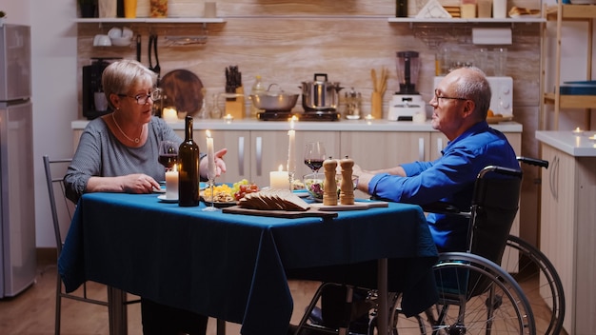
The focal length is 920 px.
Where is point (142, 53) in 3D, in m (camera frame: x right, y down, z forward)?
(-0.97, -0.71, 5.74)

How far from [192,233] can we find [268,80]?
314 cm

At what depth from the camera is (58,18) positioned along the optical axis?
570 centimetres

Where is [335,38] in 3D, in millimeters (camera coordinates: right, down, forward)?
(232, -795, 5672)

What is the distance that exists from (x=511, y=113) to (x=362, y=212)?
9.64ft

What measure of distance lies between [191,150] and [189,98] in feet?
9.55

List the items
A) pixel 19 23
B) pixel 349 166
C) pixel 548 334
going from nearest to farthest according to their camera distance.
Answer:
pixel 349 166
pixel 548 334
pixel 19 23

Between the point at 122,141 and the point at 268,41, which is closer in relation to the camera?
the point at 122,141

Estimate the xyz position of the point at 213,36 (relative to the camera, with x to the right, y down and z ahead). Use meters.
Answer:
(-0.52, -0.81, 5.72)

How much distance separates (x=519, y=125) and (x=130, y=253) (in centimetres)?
296

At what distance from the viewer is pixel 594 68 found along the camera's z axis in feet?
18.2

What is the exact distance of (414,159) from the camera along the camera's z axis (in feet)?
17.1

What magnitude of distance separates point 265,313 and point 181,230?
0.42 meters

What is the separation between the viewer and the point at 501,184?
300 centimetres

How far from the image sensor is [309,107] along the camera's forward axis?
5461 mm

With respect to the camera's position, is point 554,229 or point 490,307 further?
point 554,229

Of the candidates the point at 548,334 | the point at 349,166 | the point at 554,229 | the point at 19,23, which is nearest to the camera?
the point at 349,166

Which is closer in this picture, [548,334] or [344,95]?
[548,334]

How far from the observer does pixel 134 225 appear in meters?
2.87

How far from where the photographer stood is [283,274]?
7.99ft

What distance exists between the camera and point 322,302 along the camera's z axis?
3156mm

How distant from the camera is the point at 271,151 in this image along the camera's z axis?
208 inches

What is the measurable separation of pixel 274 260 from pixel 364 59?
3.41m
